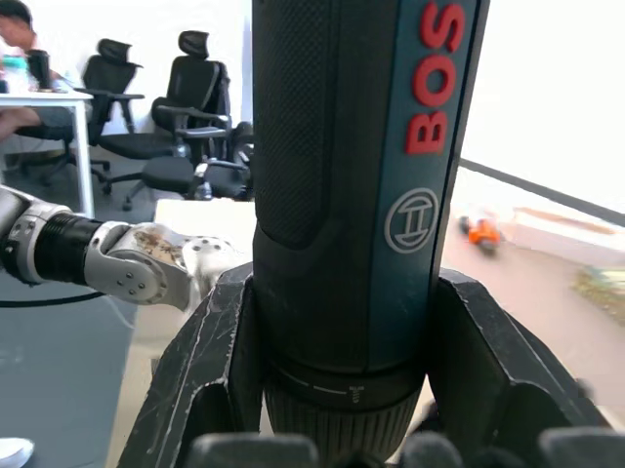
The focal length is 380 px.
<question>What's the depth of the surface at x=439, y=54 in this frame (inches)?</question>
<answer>2.2 in</answer>
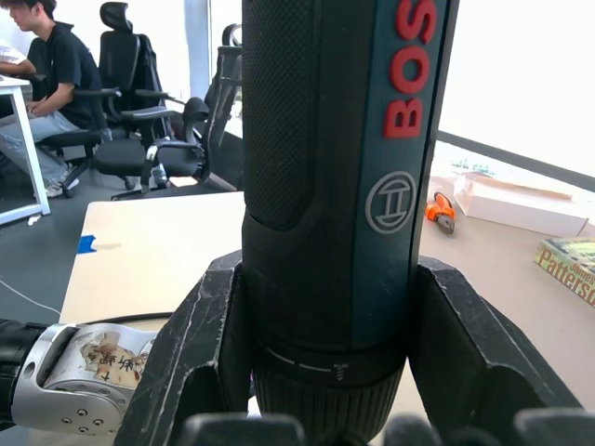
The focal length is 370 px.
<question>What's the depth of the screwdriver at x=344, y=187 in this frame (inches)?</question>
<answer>2.3 in</answer>
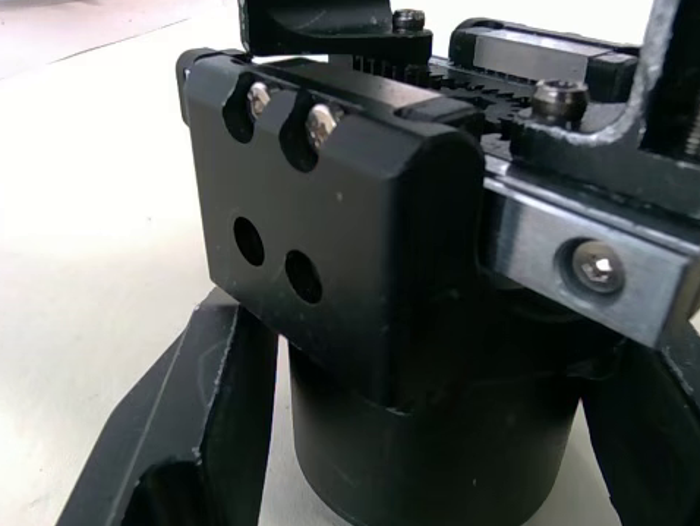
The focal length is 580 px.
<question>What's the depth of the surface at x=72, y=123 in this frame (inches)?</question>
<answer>8.5 in</answer>
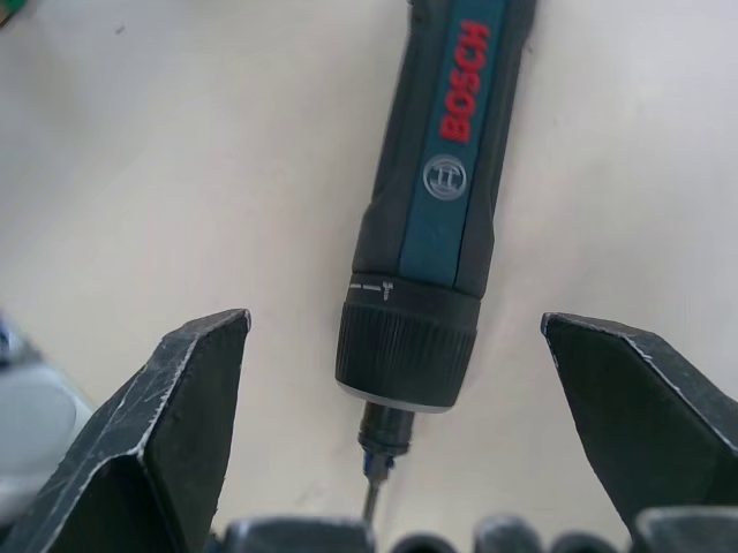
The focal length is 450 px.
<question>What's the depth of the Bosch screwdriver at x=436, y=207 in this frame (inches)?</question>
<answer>4.6 in</answer>
